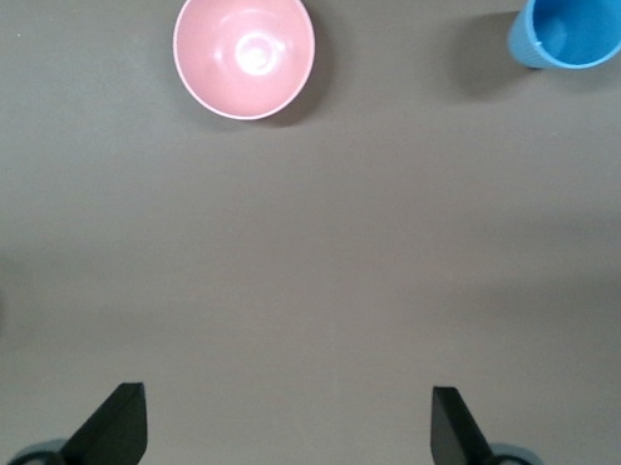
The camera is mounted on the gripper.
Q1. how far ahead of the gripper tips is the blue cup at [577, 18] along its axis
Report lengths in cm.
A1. Approx. 30.5 centimeters.

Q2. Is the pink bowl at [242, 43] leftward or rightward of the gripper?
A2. Left.

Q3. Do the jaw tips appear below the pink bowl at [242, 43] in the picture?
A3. Yes.

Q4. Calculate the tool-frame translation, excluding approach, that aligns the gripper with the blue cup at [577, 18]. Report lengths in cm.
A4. Right: 24.7 centimeters, up: 21.3 centimeters.

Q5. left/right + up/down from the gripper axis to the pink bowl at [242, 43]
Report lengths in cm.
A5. Left: 7.1 centimeters, up: 20.2 centimeters.

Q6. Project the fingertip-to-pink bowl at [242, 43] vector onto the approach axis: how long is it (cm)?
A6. Approx. 36.2 centimeters.

